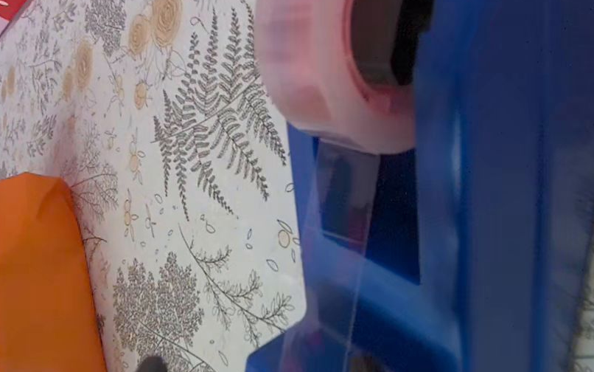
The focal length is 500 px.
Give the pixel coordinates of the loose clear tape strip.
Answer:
(332, 362)

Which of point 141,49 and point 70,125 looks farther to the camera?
point 70,125

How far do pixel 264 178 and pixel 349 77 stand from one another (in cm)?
14.3

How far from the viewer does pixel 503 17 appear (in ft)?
0.295

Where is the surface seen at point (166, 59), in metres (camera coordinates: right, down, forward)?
(-0.082, -0.075, 0.298)

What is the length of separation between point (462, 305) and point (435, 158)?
0.030 m

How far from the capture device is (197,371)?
284 millimetres

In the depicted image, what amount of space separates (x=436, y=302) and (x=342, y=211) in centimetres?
2.8

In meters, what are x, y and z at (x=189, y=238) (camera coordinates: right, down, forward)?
(-0.062, 0.026, 0.287)

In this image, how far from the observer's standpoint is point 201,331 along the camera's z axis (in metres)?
0.280

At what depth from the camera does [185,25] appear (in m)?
0.282

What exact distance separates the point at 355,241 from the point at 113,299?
0.290 m

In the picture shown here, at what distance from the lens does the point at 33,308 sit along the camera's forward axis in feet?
1.168

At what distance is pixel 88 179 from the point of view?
15.80 inches

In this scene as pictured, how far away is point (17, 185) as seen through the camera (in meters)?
0.379

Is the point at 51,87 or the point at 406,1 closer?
the point at 406,1

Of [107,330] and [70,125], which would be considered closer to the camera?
[107,330]

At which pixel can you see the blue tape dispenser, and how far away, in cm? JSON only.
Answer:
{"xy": [516, 55], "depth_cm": 9.5}

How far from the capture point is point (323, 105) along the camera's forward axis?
9.5 centimetres
